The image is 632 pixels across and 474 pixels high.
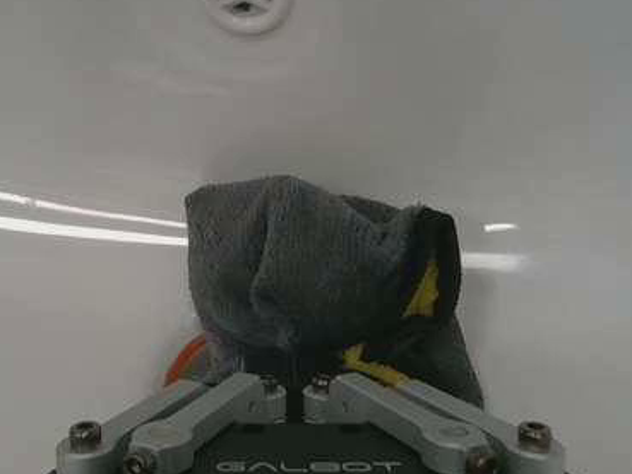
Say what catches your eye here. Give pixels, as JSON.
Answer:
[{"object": "towel", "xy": [310, 271]}]

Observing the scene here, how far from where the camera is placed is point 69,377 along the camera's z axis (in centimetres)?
25.5

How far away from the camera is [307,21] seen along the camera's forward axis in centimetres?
21.3

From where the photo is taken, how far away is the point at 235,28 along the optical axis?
217 millimetres

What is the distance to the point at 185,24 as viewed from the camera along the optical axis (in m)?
0.219
